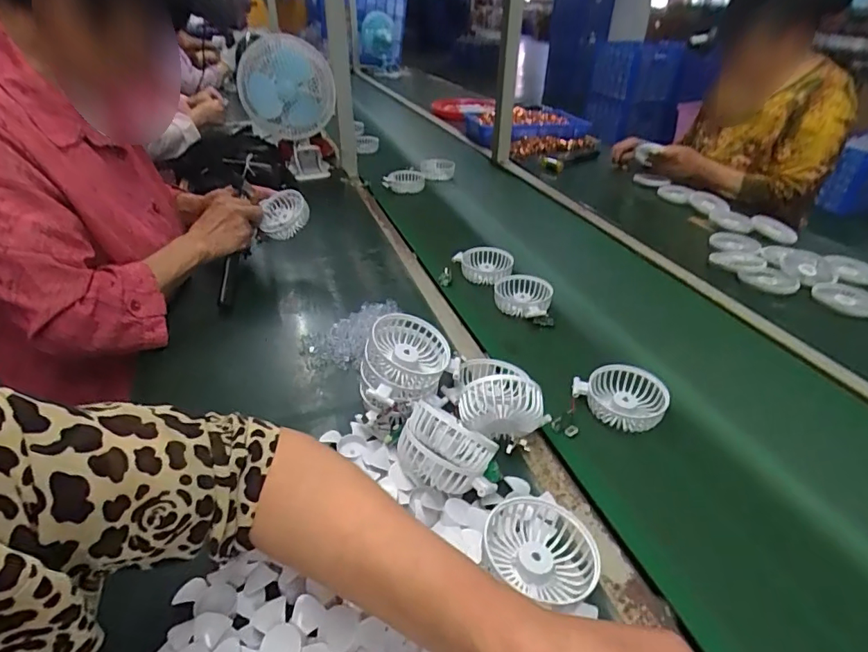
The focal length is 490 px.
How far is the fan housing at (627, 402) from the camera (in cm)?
59.0
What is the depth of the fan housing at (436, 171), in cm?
128.5
